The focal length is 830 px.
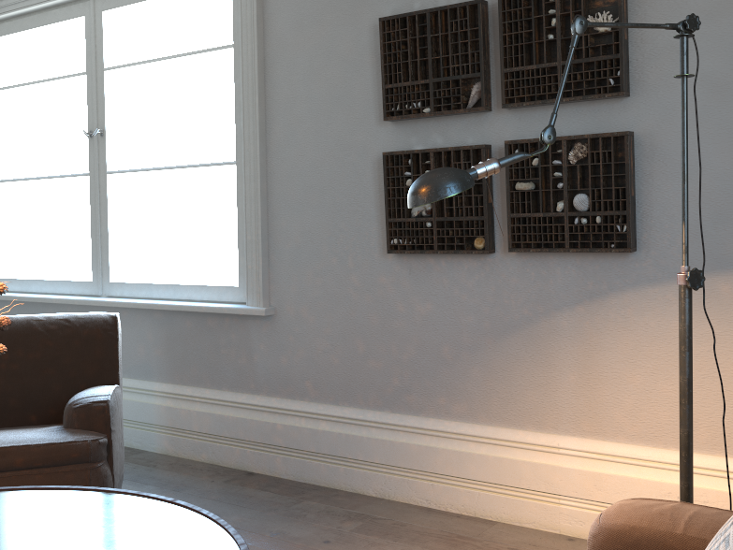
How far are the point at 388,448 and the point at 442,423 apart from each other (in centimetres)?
27

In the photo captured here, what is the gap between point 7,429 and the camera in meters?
3.24

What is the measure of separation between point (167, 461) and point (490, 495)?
174 centimetres

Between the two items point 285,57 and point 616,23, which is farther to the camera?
point 285,57

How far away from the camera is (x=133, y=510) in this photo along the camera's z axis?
1.96 m

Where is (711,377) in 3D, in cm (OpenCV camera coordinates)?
(115, 34, 273)

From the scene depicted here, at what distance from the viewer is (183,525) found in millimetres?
1851

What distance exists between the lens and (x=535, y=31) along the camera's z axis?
296cm

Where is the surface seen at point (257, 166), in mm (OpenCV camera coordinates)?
(-496, -495, 3813)

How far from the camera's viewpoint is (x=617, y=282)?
114 inches

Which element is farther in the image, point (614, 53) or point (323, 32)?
point (323, 32)

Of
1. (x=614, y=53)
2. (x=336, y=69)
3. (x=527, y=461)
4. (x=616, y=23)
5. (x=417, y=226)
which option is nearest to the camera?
(x=616, y=23)

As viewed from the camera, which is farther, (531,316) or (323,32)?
(323,32)

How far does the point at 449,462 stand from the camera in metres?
3.30

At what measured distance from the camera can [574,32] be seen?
188cm

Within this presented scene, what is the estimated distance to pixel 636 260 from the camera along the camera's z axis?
112 inches

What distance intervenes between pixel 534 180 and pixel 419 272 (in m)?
0.63

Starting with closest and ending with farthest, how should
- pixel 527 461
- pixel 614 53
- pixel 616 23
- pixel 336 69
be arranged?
pixel 616 23 → pixel 614 53 → pixel 527 461 → pixel 336 69

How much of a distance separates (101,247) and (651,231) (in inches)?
120

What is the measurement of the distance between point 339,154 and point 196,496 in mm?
1586

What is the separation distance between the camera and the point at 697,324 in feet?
9.00

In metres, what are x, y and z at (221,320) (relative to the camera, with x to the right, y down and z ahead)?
(-0.70, 0.22, 4.06)

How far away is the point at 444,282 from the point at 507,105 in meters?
0.74
